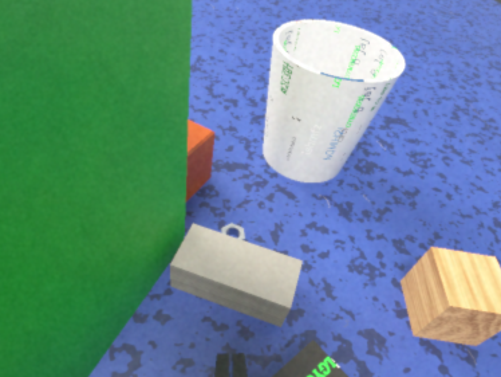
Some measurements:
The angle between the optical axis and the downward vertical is 47 deg.
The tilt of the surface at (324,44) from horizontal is 84 deg.
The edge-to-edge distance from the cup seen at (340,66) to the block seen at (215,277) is 0.079 m.
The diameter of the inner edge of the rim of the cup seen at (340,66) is 0.072 m.
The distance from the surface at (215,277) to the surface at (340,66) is 0.177 m.
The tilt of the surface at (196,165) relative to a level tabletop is 90 deg.
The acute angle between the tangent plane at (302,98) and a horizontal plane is 84 deg.
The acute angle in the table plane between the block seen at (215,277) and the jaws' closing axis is 19 deg.
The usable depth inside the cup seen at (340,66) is 0.077 m.
